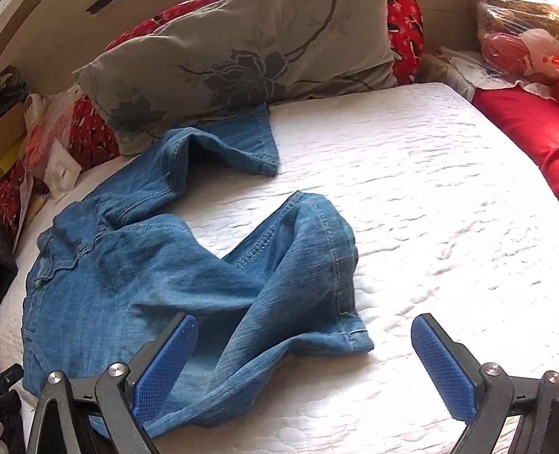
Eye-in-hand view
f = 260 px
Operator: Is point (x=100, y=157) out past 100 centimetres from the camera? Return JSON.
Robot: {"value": false}
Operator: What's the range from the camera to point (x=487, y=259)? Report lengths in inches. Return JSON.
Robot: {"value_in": 6.9}
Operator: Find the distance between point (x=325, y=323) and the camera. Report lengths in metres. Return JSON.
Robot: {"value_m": 0.175}
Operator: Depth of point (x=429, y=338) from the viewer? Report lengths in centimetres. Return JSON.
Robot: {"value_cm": 8.3}
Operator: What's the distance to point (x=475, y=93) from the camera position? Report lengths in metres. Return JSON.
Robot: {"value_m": 0.414}
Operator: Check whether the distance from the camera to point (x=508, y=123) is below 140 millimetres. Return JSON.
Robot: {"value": false}
